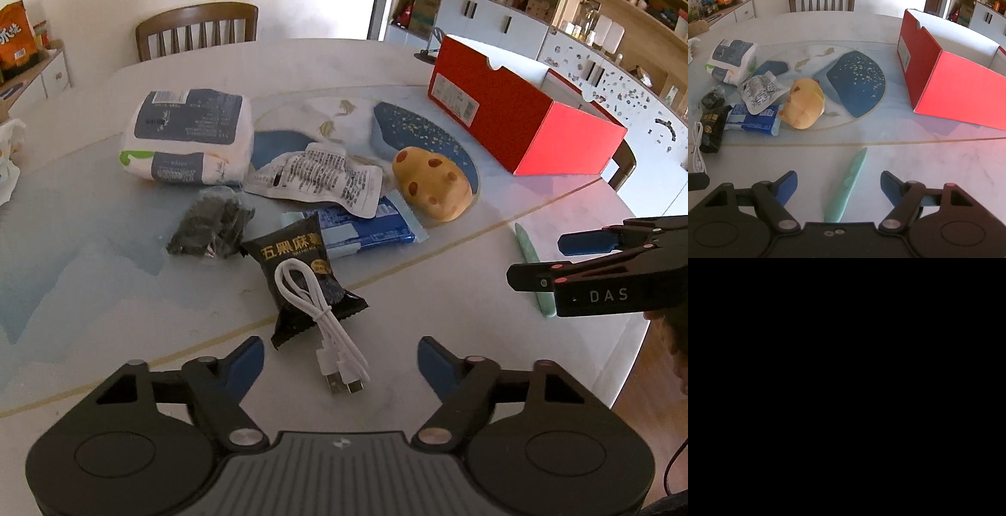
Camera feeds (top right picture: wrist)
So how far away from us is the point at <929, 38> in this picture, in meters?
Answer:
approx. 0.191 meters
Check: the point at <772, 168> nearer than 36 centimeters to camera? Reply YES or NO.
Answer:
YES
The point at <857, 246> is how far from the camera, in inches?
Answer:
approx. 1.8 inches
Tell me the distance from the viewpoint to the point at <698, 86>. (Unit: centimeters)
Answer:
approx. 27.0 centimeters
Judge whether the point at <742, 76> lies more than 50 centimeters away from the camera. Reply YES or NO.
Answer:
NO
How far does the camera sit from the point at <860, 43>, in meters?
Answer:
approx. 0.378 meters
